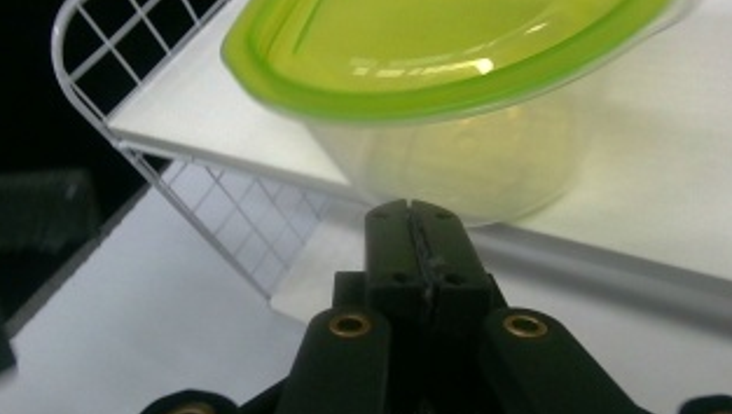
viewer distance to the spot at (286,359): 36.5 centimeters.
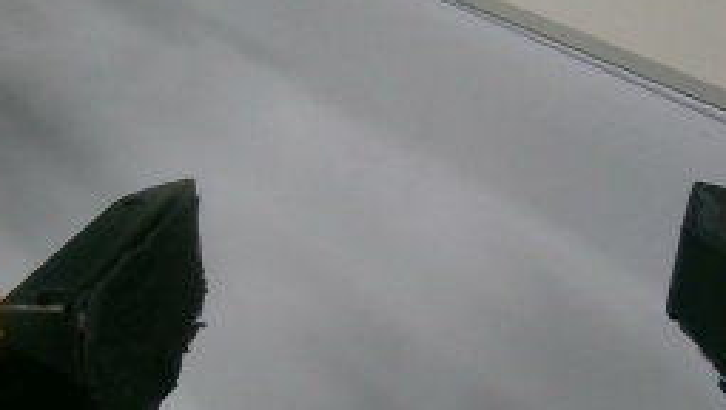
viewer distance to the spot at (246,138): 25.5 centimeters.
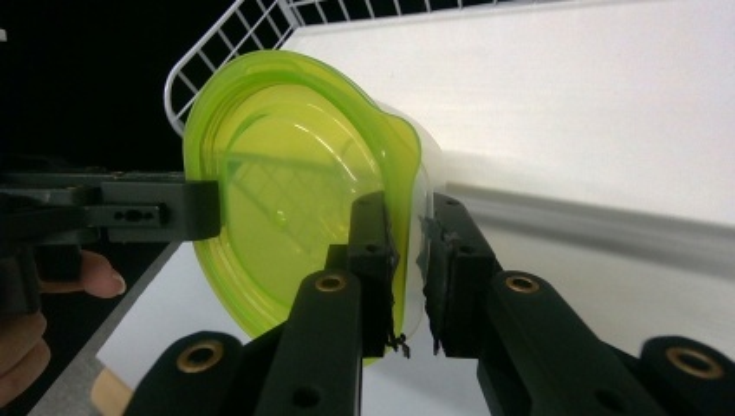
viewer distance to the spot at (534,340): 5.7 centimeters.
